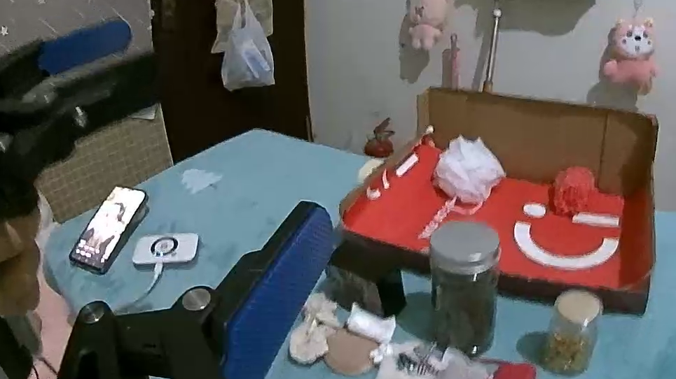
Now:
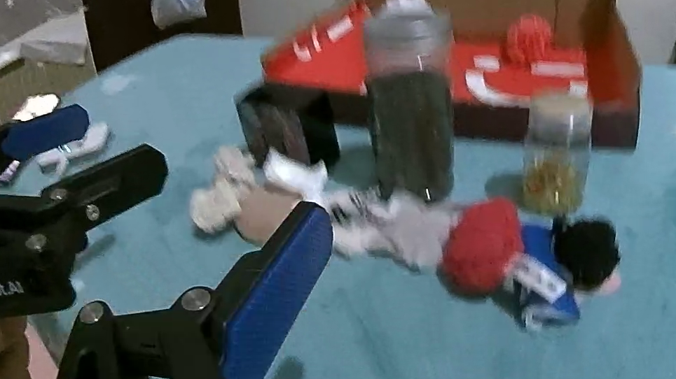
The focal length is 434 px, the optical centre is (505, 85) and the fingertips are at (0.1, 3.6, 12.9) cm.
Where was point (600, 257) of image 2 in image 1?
out of view
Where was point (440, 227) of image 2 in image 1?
out of view
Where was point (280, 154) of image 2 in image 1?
[360, 308]
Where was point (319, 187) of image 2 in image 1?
[390, 338]
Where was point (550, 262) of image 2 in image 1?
out of view
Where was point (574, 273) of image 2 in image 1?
out of view
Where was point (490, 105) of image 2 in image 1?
[528, 277]
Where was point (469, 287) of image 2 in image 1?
out of view
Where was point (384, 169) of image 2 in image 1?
[440, 323]
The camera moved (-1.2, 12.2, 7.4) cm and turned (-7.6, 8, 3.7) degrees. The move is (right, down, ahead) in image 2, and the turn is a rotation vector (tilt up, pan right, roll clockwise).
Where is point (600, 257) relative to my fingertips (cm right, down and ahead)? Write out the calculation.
Match in image 1: out of view, so can't triangulate
Depth ~ 22.0 cm
Right of the camera ~ 5.2 cm
Down from the camera ~ 9.5 cm
Offset = (right, down, depth) - fingertips = (5.2, 9.5, 22.0) - (0.1, 3.6, 12.9) = (5.1, 5.9, 9.1) cm
If I closed now, would that point be between the fingertips? no
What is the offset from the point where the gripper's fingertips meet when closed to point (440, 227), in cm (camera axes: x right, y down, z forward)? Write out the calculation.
Match in image 1: out of view, so can't triangulate
Depth ~ 25.1 cm
Right of the camera ~ -4.0 cm
Down from the camera ~ 8.7 cm
Offset = (right, down, depth) - fingertips = (-4.0, 8.7, 25.1) - (0.1, 3.6, 12.9) = (-4.1, 5.1, 12.2) cm
If I closed now, would that point be between the fingertips? no
